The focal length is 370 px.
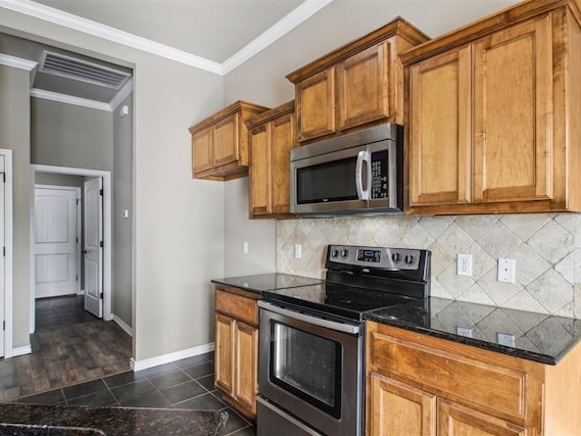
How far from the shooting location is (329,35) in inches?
111

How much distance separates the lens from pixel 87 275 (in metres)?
5.94

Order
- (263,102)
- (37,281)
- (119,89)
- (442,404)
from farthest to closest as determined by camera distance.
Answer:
(37,281) > (119,89) > (263,102) > (442,404)

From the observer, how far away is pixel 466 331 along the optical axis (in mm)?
1418

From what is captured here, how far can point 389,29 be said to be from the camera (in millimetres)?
1869

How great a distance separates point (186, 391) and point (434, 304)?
86.7 inches

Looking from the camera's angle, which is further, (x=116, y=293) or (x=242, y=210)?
(x=116, y=293)

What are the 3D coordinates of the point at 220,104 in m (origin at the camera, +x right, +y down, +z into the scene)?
(-0.78, -1.26, 4.11)

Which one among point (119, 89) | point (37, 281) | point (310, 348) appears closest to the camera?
point (310, 348)

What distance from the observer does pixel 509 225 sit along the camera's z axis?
1.78 metres

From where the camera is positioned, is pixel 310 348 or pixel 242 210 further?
pixel 242 210

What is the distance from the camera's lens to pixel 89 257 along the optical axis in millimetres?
5828

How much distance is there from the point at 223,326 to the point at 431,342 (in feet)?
5.60

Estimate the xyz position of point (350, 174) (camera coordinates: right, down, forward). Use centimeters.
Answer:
(34, -25, 209)

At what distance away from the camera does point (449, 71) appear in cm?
171

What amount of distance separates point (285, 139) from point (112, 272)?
3894 millimetres

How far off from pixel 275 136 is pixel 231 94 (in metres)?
1.51

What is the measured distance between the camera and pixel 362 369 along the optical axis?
67.6 inches

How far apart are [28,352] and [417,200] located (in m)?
4.28

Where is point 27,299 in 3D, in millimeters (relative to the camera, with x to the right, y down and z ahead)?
(-2889, 897, 4089)

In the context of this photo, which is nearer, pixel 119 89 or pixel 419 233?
pixel 419 233

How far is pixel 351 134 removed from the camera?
2.05 meters

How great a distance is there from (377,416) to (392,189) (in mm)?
1068
